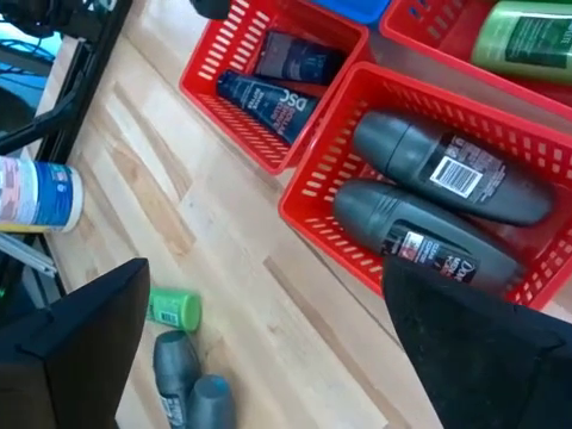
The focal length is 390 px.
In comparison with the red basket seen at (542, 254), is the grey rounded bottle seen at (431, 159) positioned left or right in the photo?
Left
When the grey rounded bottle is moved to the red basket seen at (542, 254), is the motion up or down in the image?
Down
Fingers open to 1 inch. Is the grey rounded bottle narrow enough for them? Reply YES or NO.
NO
